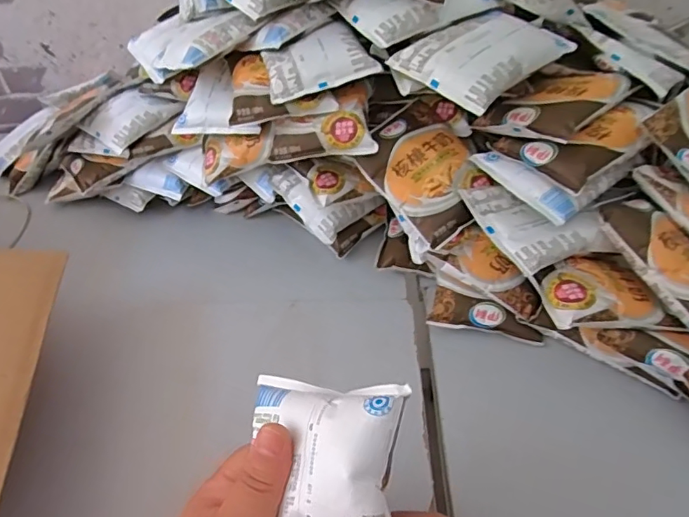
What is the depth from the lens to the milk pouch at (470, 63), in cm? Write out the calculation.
Opposite edges: (386, 64), (576, 44)
Physical size across the view: about 16.1 cm
Size in pixels = sqrt((576 - 386)^2 + (64 - 44)^2) = 191 px
Focal length: about 510 px
Distance = focal length * physical size / size in pixels = 510 * 16.1 / 191 = 43.0 cm
